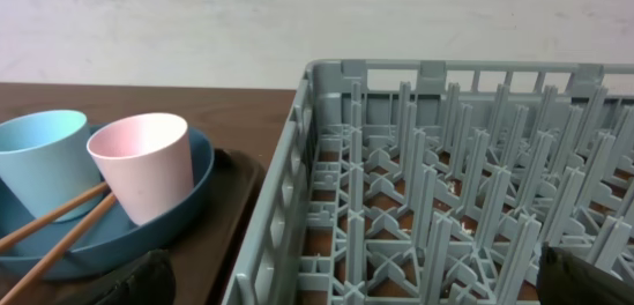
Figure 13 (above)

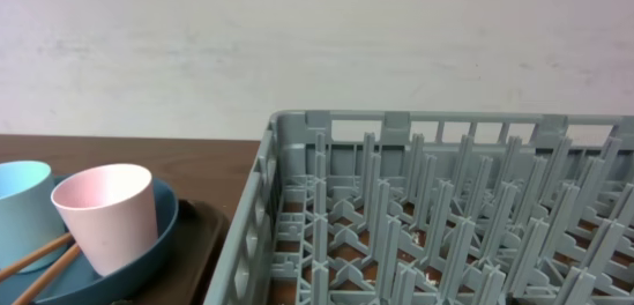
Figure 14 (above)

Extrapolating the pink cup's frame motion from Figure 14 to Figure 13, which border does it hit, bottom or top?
top

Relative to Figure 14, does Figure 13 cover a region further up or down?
down

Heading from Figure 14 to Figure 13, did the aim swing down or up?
down

